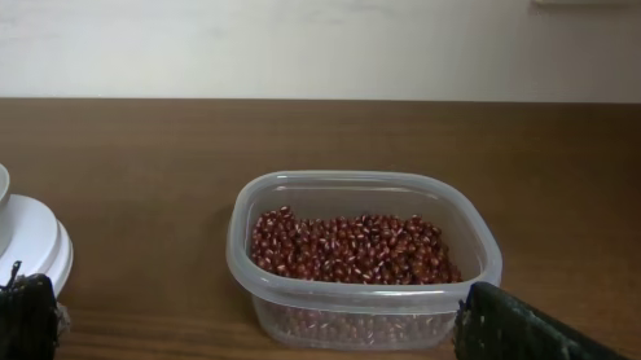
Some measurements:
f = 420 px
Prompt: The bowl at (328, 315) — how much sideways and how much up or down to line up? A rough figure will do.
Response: The move is 0.04 meters to the right and 0.11 meters down.

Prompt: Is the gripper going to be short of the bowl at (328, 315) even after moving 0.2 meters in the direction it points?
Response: Nope

